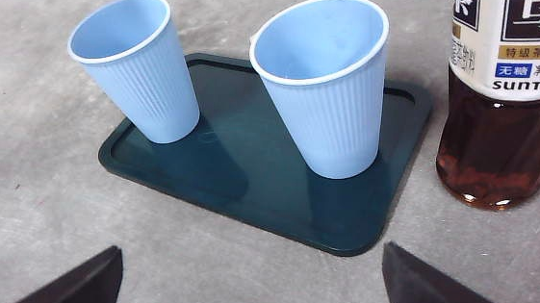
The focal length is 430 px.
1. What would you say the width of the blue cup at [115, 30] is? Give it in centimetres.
6.9
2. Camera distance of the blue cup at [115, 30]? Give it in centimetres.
37.3
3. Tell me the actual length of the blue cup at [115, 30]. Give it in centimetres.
12.2
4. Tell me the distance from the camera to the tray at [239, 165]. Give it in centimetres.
36.1
